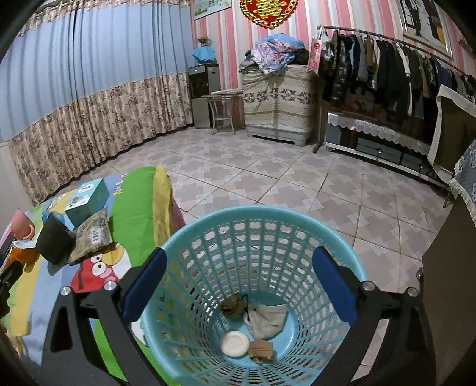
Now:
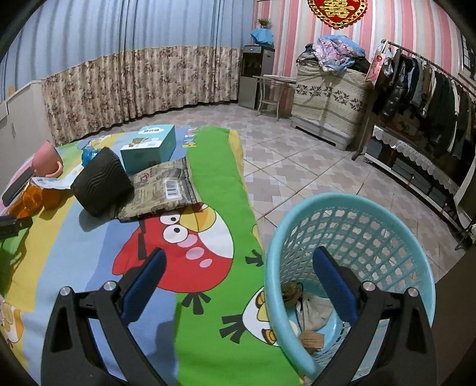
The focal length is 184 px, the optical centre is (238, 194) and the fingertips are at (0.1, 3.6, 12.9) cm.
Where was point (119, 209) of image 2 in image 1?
[69, 256]
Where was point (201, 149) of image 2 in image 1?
[126, 194]
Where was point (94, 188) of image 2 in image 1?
[48, 244]
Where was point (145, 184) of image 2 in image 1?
[81, 235]
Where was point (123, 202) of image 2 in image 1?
[70, 250]
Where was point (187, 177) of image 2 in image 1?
[106, 223]
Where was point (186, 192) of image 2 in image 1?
[104, 236]
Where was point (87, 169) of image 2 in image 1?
[42, 232]
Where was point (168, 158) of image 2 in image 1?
[99, 209]
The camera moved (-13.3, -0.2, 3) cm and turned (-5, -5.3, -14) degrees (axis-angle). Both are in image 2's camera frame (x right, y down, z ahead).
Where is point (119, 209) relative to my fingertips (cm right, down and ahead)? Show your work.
Match in image 1: (69, 256)
Lens distortion: too large to triangulate
Depth ~ 19.7 cm
Right of the camera ~ -15.2 cm
Down from the camera ~ 1.8 cm
From the fingertips = (right, down, depth) - fingertips = (-15.2, 1.8, 19.7) - (0.1, 3.6, 12.9) = (-15.3, -1.8, 6.8) cm
If I closed now, would that point be between the fingertips? no
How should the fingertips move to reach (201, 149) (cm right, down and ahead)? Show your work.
Match in image 1: (126, 194)
Lens distortion: too large to triangulate
Depth ~ 33.6 cm
Right of the camera ~ -7.0 cm
Down from the camera ~ -8.6 cm
From the fingertips = (right, down, depth) - fingertips = (-7.0, -8.6, 33.6) - (0.1, 3.6, 12.9) = (-7.1, -12.2, 20.7) cm
If I closed now, would that point be between the fingertips? no
